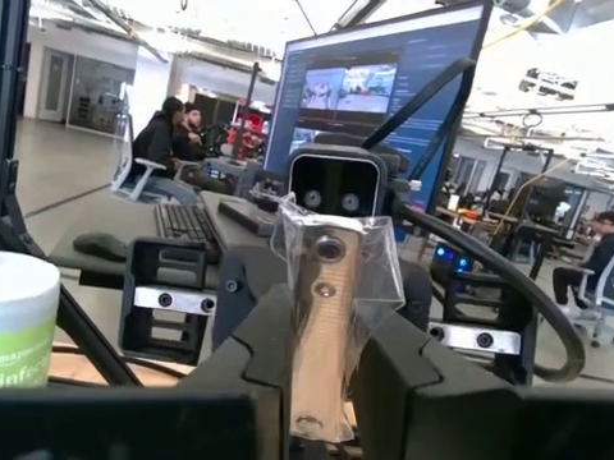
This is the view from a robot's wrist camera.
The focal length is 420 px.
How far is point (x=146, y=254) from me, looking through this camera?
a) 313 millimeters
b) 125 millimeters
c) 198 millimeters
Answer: c)
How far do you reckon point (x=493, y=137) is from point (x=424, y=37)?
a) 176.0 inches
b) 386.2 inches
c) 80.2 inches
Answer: a)
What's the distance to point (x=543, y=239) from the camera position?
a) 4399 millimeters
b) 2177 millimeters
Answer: a)
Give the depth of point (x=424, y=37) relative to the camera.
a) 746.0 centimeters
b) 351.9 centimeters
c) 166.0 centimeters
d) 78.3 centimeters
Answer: d)
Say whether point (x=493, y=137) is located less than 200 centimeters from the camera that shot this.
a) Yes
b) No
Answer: b)
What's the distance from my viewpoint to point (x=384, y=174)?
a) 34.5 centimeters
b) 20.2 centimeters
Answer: b)
